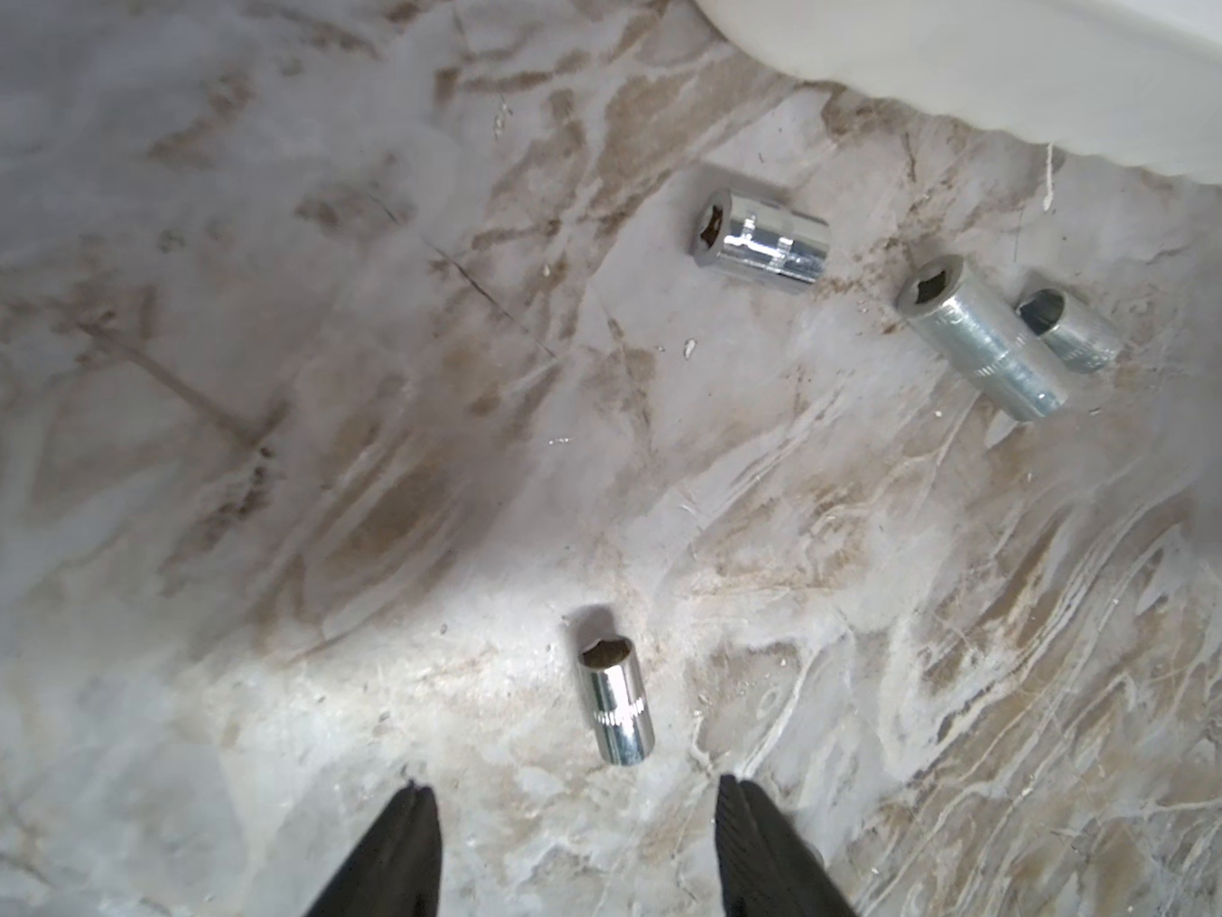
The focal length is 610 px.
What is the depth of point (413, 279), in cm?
11.8
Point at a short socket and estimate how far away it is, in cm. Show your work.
Pixel: (606, 660)
Opposite edges: (603, 640), (632, 764)
Span in the image = √((632 − 603)² + (764 − 640)²) = 127 px
True span ≈ 2.8 cm
Distance from the camera = focal length × true span ÷ span in the image = 610 × 2.8 ÷ 127 = 13.4 cm
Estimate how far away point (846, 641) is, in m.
0.166
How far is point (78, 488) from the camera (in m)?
0.109
